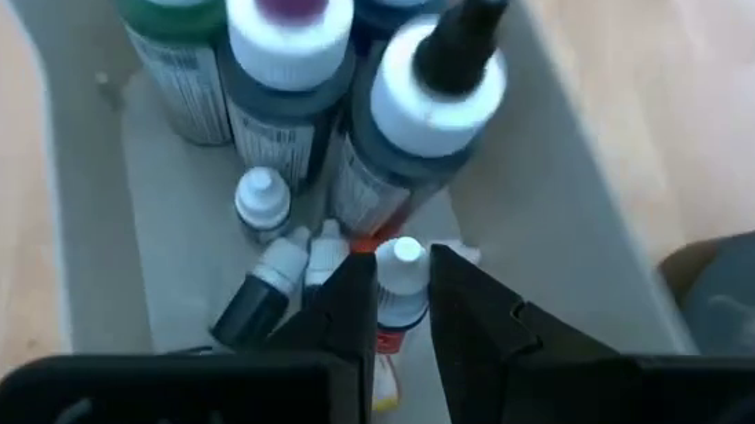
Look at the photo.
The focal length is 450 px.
Q: Edge to edge, how wide is the small white-capped bottle located at (262, 200)? Use millimeters. Leave out the unit.
A: 17
Q: What depth would a depth sensor at the camera report for the small white-capped bottle located at (262, 200)? Use millimeters. Leave out the unit.
A: 135
Q: Give me the range from the camera to the white cap located at (430, 123). Use millimeters. Leave out the unit.
A: 92
